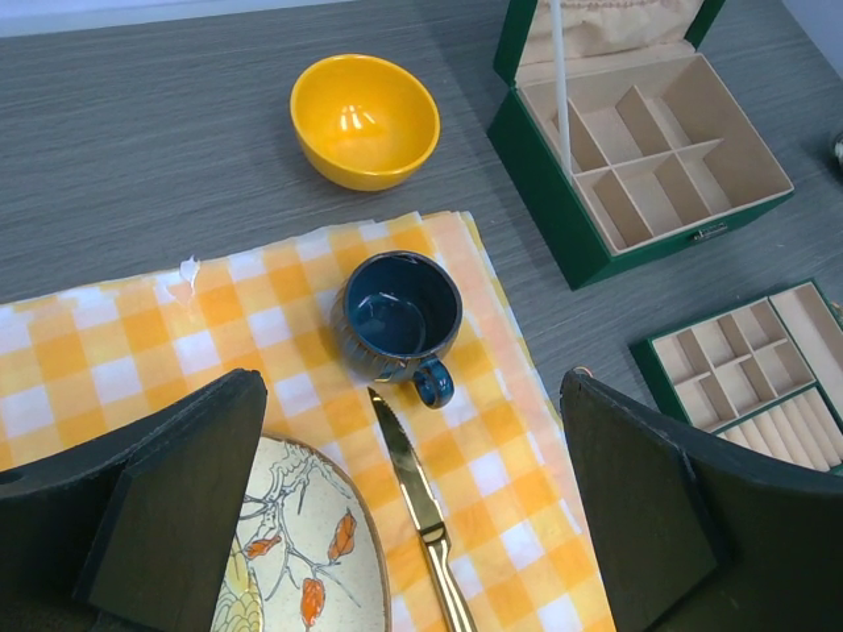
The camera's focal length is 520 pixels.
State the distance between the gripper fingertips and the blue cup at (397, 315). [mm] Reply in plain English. The straight-line distance between the gripper tips and the blue cup at (397, 315) is 238 millimeters.
